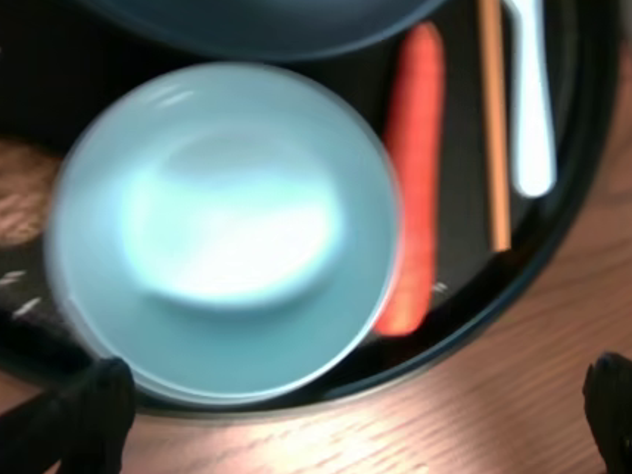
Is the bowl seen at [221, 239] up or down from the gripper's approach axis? Down
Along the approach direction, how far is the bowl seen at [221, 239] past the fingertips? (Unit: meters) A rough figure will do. 0.11 m
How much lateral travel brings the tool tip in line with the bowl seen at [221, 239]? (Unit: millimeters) Left by 61 mm
